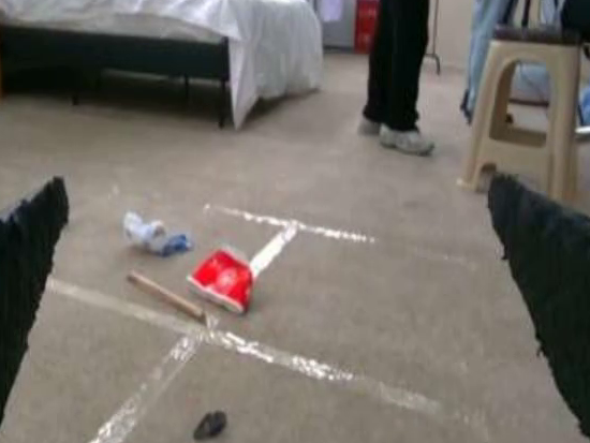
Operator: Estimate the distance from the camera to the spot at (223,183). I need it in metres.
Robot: About 1.93 meters.
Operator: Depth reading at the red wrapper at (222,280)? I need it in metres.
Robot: About 1.19 meters.
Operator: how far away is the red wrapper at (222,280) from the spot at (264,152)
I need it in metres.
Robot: About 1.23 meters.
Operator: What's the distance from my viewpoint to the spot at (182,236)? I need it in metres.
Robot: About 1.41 meters.
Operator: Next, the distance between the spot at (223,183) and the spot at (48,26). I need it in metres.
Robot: About 1.73 meters.
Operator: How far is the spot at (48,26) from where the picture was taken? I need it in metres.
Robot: About 2.92 meters.
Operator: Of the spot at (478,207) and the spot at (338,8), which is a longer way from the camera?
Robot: The spot at (338,8).
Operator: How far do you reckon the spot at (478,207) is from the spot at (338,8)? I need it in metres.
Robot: About 3.71 meters.
